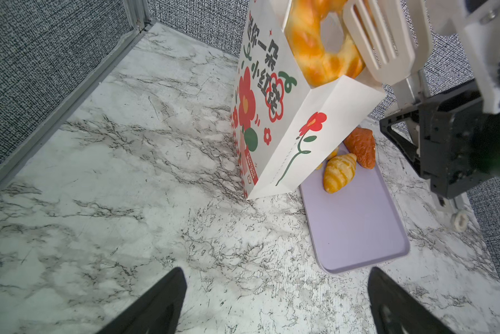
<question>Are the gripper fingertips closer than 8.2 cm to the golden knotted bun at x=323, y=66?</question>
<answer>No.</answer>
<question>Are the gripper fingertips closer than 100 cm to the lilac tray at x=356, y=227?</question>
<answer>Yes.</answer>
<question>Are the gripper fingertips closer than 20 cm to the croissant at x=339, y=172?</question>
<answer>No.</answer>
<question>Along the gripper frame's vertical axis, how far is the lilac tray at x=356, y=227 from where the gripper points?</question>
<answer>Down: 22.0 cm.</answer>
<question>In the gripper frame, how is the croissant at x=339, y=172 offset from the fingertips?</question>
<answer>Right: 15.9 cm, down: 11.4 cm and forward: 33.2 cm.</answer>
